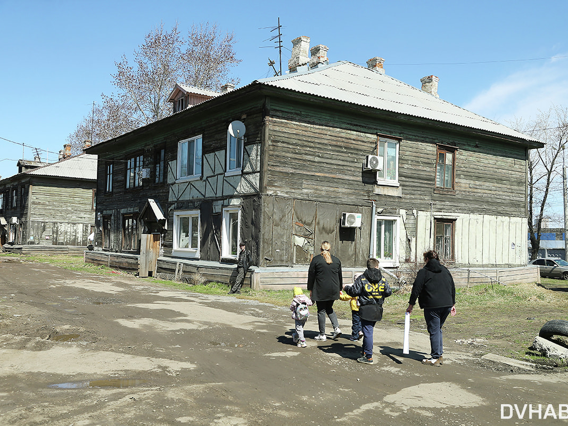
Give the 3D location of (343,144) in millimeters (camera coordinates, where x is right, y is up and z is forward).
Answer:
(2264, 2620, 19289)

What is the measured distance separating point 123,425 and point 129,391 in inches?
42.3

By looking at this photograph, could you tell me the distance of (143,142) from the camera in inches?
1030

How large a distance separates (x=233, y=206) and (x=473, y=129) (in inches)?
442

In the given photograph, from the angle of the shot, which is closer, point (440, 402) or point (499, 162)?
point (440, 402)

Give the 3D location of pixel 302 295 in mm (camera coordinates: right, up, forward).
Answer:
(312, -1423, 8675)

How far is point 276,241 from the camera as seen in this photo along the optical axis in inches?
686

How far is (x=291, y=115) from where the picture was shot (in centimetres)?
1806

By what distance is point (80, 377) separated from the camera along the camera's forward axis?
635 cm

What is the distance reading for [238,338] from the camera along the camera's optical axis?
9017 millimetres

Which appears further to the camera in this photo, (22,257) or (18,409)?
(22,257)

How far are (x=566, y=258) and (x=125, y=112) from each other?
39.4m

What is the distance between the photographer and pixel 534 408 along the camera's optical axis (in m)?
5.55

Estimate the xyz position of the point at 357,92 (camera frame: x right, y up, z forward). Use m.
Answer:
(3.07, 5.04, 21.02)

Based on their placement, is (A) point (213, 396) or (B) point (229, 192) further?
(B) point (229, 192)

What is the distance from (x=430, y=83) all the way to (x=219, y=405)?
84.9 feet

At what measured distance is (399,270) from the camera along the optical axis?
19825 mm

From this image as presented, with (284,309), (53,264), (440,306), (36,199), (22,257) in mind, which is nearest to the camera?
(440,306)

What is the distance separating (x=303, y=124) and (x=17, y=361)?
13162mm

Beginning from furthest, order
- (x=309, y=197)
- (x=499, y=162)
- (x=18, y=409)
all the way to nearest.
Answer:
(x=499, y=162)
(x=309, y=197)
(x=18, y=409)

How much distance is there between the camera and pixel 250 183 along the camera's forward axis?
1795 centimetres

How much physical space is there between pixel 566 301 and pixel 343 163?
9.35 meters

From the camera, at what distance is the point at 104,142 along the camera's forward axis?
2858cm
